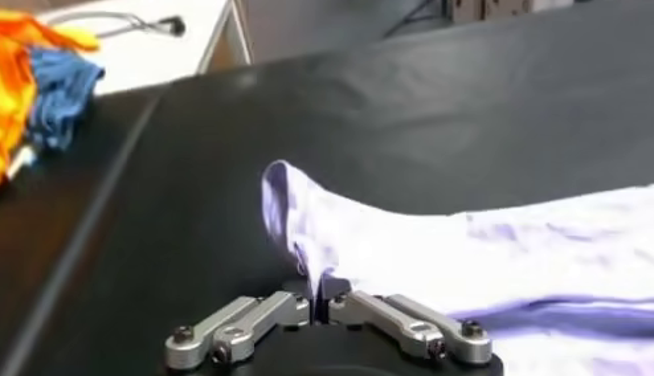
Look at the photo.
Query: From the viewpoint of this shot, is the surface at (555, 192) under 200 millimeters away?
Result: no
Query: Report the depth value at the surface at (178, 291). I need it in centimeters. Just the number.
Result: 31.3
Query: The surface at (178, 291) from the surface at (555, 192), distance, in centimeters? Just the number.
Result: 28.5
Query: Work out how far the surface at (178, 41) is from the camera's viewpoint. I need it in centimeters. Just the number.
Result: 72.4
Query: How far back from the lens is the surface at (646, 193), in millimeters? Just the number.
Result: 301
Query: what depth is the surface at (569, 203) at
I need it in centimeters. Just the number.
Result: 30.3
